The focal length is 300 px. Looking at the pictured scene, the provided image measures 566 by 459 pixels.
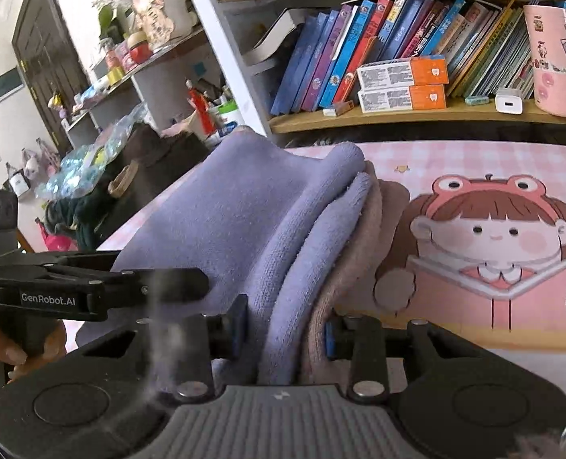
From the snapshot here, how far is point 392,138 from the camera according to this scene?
0.491m

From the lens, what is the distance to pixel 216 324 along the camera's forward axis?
0.315 ft

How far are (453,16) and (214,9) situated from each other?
416 mm

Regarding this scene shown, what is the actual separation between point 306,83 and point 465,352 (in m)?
0.588

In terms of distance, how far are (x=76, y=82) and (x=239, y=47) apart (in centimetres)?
147.6

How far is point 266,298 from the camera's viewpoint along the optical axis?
0.118m

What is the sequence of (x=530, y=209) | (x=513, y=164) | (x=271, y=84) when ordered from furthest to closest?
(x=271, y=84)
(x=513, y=164)
(x=530, y=209)

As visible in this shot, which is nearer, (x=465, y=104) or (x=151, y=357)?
(x=151, y=357)

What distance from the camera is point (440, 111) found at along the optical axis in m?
0.398

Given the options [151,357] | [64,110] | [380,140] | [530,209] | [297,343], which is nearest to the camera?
[151,357]

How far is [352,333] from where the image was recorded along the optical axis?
0.087 m

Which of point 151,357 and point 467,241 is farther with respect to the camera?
point 467,241

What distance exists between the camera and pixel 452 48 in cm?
36.6

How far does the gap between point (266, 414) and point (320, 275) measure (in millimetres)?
71

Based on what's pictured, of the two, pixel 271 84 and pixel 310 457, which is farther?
pixel 271 84

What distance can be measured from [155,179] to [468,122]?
642 millimetres

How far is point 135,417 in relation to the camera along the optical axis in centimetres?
4.4

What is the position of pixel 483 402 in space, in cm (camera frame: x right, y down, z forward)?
(4.2, 3.6, 4.4)

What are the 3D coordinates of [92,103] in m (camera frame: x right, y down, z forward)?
(-0.730, -0.486, 0.909)

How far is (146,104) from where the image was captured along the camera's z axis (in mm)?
715

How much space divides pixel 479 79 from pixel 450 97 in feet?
0.214

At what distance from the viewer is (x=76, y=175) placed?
0.587 meters

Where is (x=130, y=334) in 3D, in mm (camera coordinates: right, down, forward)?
(-46, 32, 78)
